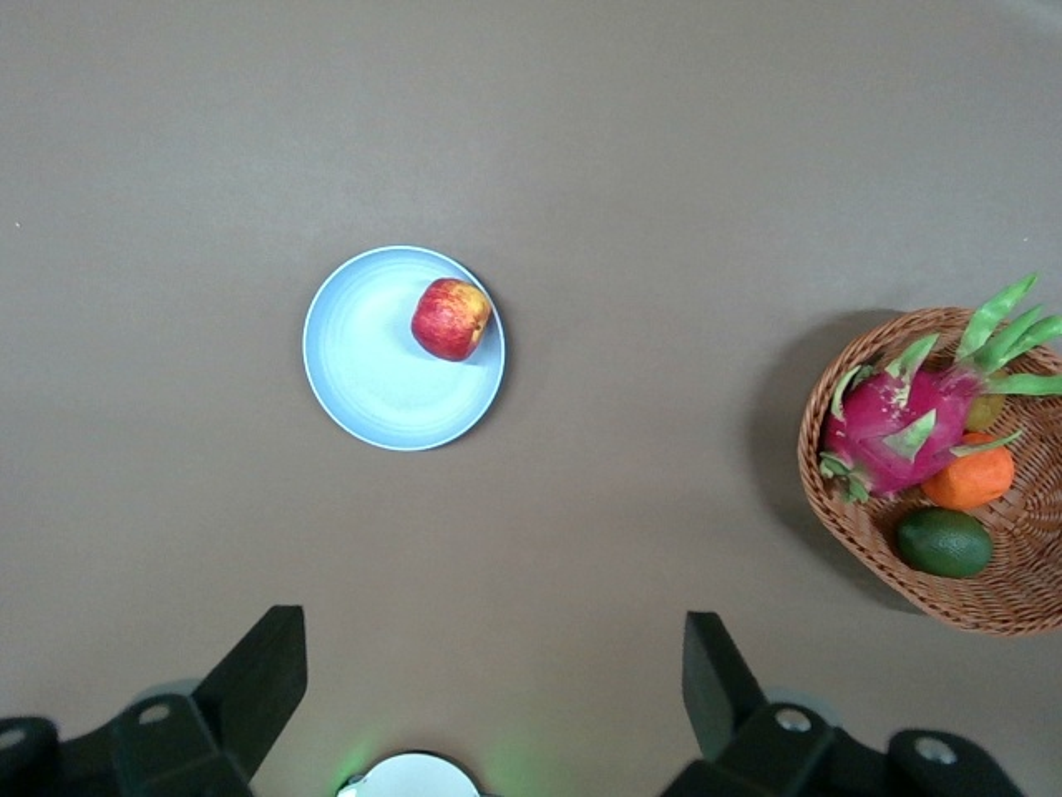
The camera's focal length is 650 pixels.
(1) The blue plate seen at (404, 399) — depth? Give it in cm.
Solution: The depth is 65cm.
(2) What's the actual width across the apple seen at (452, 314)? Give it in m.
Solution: It measures about 0.06m.
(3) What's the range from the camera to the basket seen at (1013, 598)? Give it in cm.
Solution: Roughly 61cm from the viewpoint.
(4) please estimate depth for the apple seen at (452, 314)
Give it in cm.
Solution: Looks like 56cm.
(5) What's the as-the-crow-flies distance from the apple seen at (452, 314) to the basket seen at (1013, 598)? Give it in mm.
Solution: About 596mm, straight-line.
